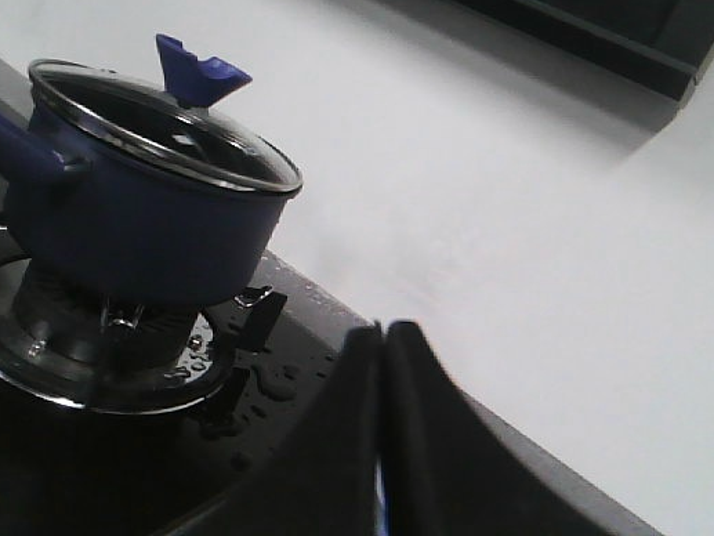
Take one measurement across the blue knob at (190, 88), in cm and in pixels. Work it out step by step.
Physical size ≈ 3.3 cm
Opposite edges: (182, 107), (203, 60)
Size in pixels = √((203 − 182)² + (107 − 60)²) = 51 px
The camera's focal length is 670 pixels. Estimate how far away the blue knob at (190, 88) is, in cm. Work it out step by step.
Depth = focal length × physical size ÷ size in pixels = 670 × 3.3 ÷ 51 = 43.4 cm
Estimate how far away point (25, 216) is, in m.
0.390
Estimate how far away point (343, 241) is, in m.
0.693
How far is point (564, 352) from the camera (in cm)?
59.7
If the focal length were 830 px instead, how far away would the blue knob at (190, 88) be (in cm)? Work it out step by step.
Depth = focal length × physical size ÷ size in pixels = 830 × 3.3 ÷ 51 = 53.7 cm
